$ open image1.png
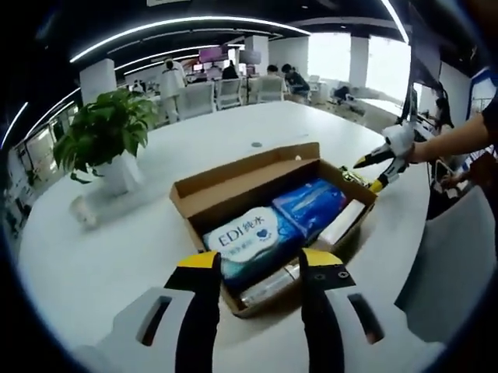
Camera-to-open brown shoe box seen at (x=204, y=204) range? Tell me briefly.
Depth: 0.262 m.

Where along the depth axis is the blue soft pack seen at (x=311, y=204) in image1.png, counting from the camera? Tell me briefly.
Close to 0.276 m.

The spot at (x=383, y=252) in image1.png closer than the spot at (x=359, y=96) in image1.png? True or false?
True.

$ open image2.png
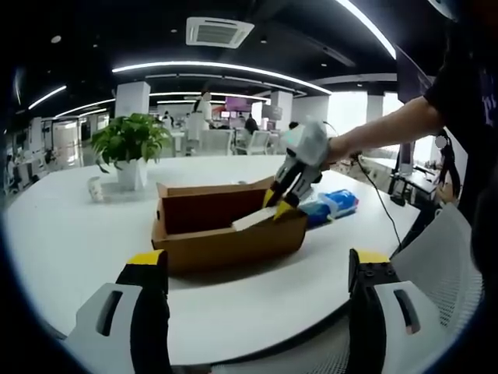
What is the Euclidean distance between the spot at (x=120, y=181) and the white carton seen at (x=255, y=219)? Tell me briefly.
About 0.585 m.

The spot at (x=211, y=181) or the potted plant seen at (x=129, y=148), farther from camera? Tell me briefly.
the spot at (x=211, y=181)

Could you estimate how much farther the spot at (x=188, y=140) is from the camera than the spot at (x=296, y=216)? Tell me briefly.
Something like 2.316 m.

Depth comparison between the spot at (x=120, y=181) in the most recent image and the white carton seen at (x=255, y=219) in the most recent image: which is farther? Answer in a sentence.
The spot at (x=120, y=181) in the most recent image sits farther back.

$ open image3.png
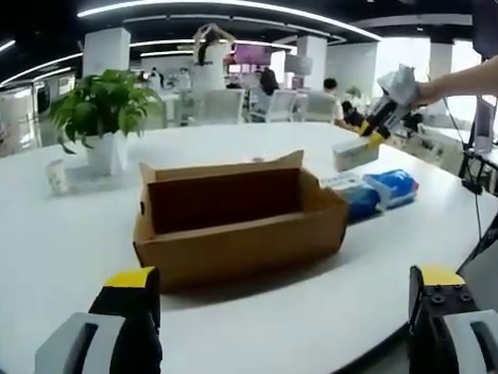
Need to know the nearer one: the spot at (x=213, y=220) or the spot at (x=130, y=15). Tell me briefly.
The spot at (x=213, y=220) is closer to the camera.

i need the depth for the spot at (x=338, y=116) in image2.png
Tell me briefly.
About 5.050 m from the camera.

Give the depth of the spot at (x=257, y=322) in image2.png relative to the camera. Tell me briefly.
About 0.176 m from the camera.

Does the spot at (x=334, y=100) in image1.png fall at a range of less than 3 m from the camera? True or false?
False.

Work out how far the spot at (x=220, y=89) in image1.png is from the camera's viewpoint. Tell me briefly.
The depth is 2.381 m.

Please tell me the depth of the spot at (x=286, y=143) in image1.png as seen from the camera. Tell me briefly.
Somewhere near 0.595 m.

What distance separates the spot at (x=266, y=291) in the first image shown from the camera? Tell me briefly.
Roughly 0.188 m.

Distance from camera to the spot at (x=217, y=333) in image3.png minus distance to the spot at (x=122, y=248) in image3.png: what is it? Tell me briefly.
Estimated -0.115 m.

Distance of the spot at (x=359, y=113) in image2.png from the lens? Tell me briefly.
Depth: 4.340 m.

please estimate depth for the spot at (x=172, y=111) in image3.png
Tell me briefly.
Roughly 3.381 m from the viewpoint.

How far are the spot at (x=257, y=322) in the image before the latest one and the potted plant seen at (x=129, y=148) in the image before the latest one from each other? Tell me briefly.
I get 0.628 m.

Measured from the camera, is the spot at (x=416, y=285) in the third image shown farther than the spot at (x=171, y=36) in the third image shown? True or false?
False.

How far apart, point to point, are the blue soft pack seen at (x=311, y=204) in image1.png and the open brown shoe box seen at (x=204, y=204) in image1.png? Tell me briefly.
Best guess: 0.183 m.

